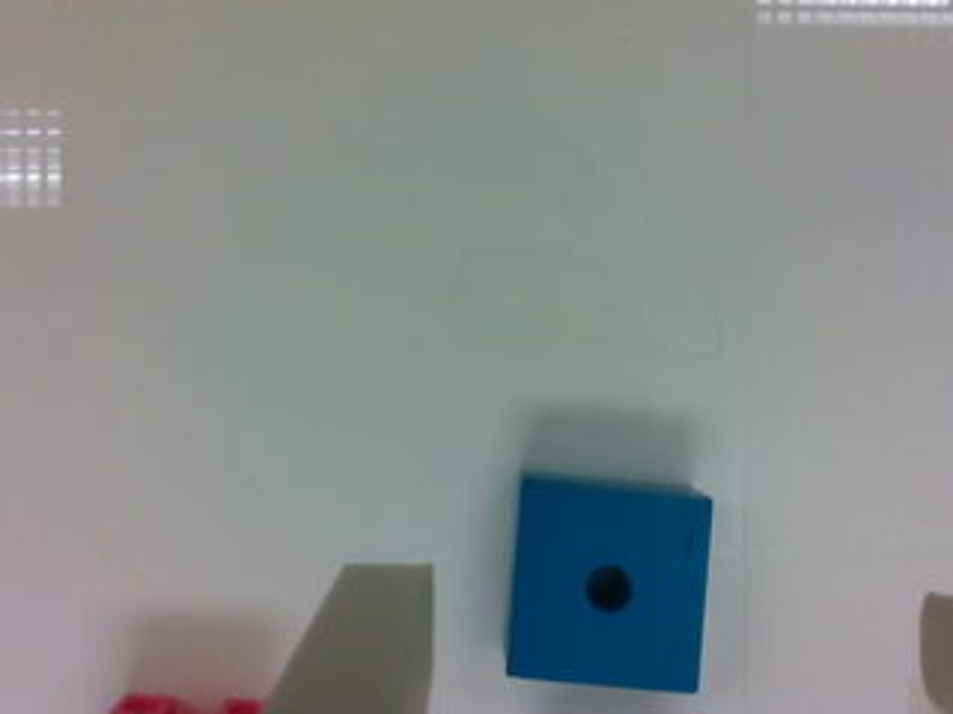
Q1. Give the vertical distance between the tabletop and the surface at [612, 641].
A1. Measured up from the tabletop, the surface at [612, 641] is at 2.9 centimetres.

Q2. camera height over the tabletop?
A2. The camera is 35.1 centimetres above the tabletop.

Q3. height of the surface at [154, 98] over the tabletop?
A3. The surface at [154, 98] is 0.0 centimetres above the tabletop.

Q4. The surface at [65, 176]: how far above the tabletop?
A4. Measured up from the tabletop, the surface at [65, 176] is at 0.0 centimetres.

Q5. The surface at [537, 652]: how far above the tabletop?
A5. Relative to the tabletop, the height of the surface at [537, 652] is 2.9 centimetres.

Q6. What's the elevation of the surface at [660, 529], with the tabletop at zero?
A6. Relative to the tabletop, the height of the surface at [660, 529] is 2.8 centimetres.

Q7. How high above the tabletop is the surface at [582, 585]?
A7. Relative to the tabletop, the height of the surface at [582, 585] is 2.8 centimetres.

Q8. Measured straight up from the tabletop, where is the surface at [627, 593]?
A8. Measured up from the tabletop, the surface at [627, 593] is at 2.4 centimetres.

